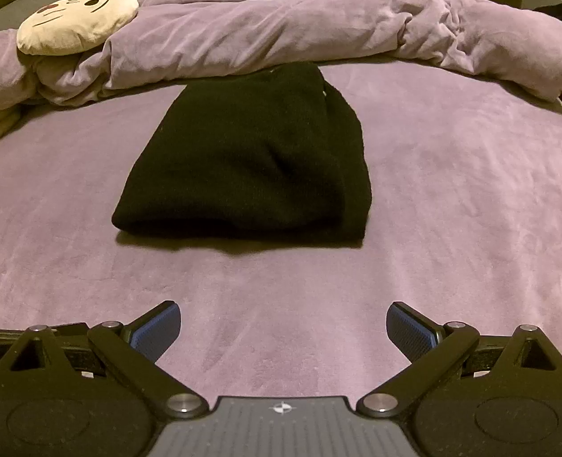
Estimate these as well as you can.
[INFO] pixel x=407, y=128 observed depth: 47.2 centimeters.
[INFO] 3D distance between pixel x=287, y=244 and pixel x=538, y=354: 29.4 centimeters.
[INFO] pixel x=191, y=131 depth from viewpoint: 37.5 centimeters.
[INFO] camera depth of pixel x=287, y=244: 35.1 centimeters.
